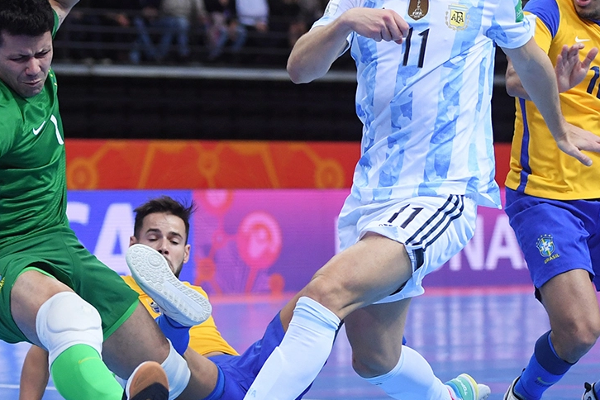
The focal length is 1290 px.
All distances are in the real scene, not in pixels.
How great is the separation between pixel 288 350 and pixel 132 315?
739 millimetres

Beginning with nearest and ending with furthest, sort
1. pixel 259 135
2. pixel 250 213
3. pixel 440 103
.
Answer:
1. pixel 440 103
2. pixel 250 213
3. pixel 259 135

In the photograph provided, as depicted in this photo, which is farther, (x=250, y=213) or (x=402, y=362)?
(x=250, y=213)

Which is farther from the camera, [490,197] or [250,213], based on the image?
[250,213]

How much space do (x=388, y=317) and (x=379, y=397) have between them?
6.87ft

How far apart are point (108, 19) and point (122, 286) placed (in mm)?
11227

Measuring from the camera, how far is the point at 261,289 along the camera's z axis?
1316cm

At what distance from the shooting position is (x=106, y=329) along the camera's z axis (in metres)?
4.87

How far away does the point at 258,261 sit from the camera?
1316 cm

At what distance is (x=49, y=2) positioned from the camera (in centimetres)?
499

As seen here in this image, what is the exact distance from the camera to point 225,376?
5.31 metres

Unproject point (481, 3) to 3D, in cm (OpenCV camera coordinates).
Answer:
(69, -74, 489)

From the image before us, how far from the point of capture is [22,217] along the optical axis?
193 inches

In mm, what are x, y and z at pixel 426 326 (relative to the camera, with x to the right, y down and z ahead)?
(1003, 1010, 10300)

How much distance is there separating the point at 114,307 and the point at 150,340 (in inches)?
7.3

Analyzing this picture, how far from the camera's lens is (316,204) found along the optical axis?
1359 centimetres

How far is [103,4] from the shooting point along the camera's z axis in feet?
51.6

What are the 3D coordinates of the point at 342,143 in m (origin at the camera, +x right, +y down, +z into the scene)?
(0.54, -0.72, 16.38)

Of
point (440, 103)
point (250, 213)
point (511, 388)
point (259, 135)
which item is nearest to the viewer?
point (440, 103)

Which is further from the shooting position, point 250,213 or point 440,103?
point 250,213

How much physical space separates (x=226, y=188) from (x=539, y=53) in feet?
34.8

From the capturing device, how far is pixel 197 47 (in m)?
16.1

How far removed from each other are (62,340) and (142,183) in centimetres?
1058
